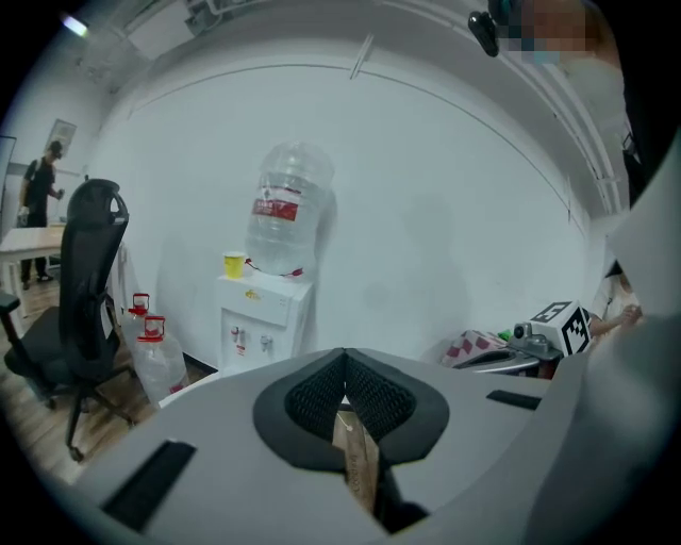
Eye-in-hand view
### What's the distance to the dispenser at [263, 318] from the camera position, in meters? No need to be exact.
About 0.47 meters.

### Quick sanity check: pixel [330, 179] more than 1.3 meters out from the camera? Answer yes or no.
No.

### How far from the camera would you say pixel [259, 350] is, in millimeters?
About 518 millimeters.

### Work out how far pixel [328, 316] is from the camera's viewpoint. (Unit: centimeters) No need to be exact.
About 78 centimeters.

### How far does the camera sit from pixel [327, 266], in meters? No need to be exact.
About 0.74 meters.

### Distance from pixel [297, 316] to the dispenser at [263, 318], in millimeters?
About 111 millimeters.

